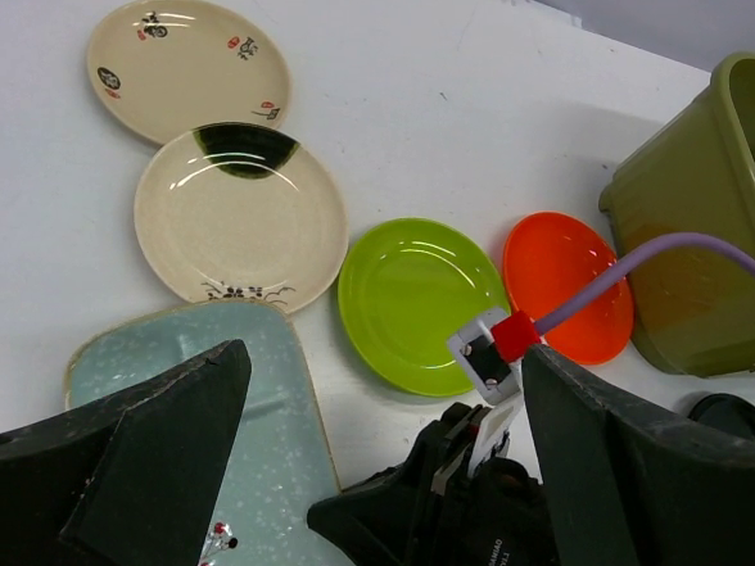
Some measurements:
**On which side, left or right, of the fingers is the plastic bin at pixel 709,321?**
right

